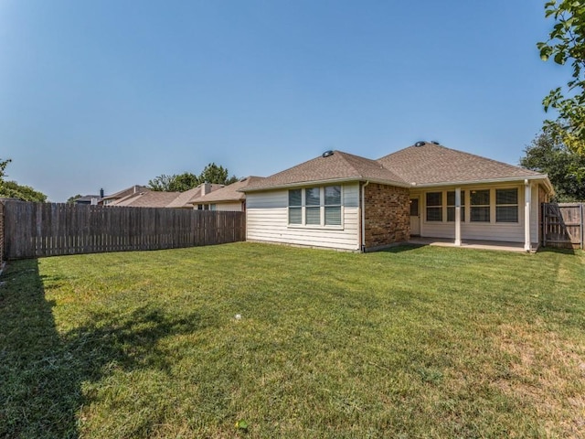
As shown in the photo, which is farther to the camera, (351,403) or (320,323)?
(320,323)

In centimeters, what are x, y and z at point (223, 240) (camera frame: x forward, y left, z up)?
(1395, 335, -100)

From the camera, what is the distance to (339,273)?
21.8 ft

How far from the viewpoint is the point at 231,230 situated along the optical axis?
14.3m

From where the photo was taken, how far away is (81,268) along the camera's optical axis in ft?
23.3

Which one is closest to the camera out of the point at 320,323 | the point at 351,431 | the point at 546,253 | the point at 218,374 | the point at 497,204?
the point at 351,431

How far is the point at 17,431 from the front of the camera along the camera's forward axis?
1.81m

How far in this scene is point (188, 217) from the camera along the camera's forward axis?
12.9 m

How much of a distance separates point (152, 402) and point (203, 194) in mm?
22817

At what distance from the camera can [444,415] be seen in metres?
1.99

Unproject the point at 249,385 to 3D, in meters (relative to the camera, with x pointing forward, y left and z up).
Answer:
(2.30, 0.34, -1.33)

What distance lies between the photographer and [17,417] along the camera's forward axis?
6.33 ft

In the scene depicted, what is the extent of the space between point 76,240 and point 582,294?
1345cm

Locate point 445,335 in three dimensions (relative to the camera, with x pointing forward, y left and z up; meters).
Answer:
(3.26, -1.74, -1.31)

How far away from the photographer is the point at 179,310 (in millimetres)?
4012

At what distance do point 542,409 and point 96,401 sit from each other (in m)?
3.25

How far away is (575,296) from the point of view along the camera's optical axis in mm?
4770

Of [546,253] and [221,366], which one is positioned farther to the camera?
[546,253]

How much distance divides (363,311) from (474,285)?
2843mm

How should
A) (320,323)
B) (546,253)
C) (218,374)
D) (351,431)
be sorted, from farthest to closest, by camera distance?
1. (546,253)
2. (320,323)
3. (218,374)
4. (351,431)

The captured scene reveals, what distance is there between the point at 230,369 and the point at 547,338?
11.4 ft

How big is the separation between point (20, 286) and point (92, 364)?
13.7 feet
